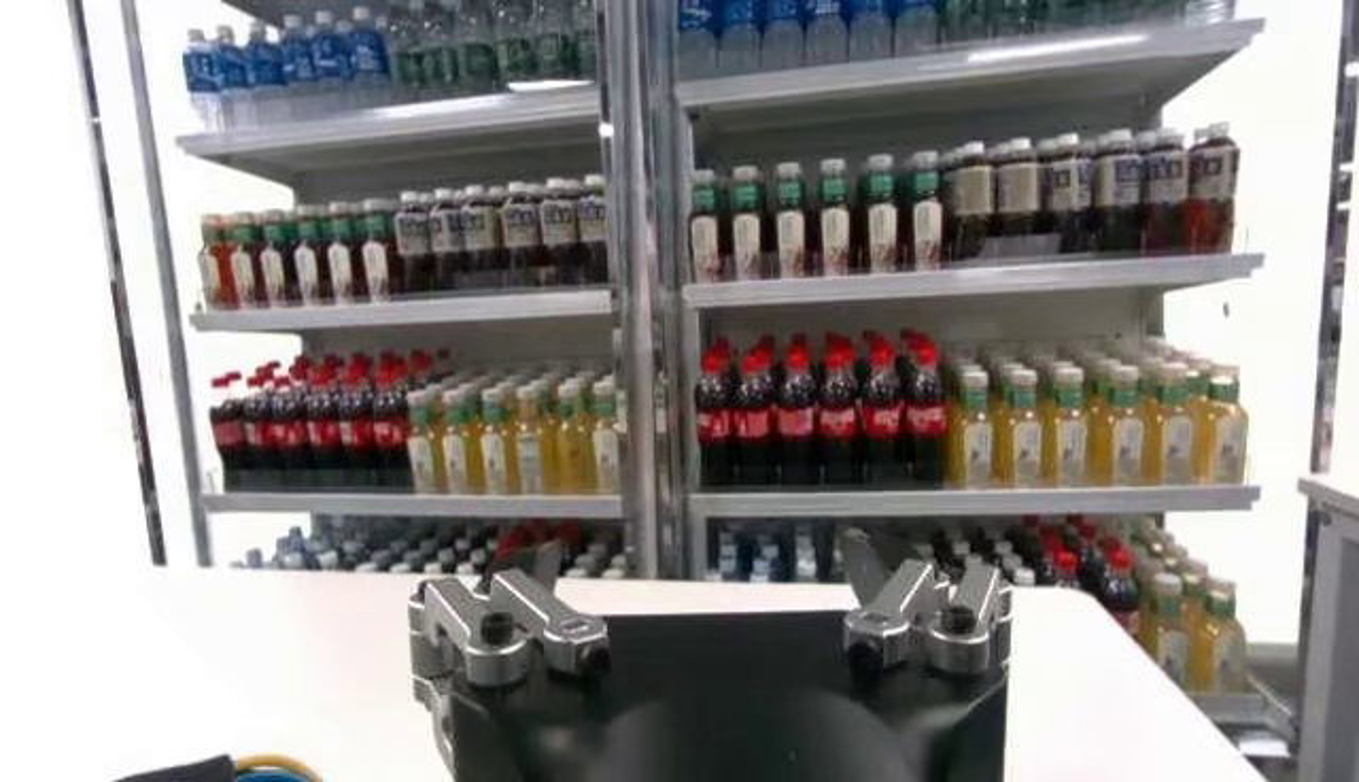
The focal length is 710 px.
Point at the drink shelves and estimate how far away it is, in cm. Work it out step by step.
Position in the image: (935, 277)
Edges: (684, 293), (1257, 268)
Size in pixels = √((1257 - 684)² + (293 - 268)²) = 574 px
Actual size ≈ 85.9 cm
Distance from the camera = focal length · actual size / size in pixels = 710 · 85.9 / 574 = 106.3 cm
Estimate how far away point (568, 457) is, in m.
1.26
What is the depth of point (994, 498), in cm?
110.4
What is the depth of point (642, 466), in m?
1.13
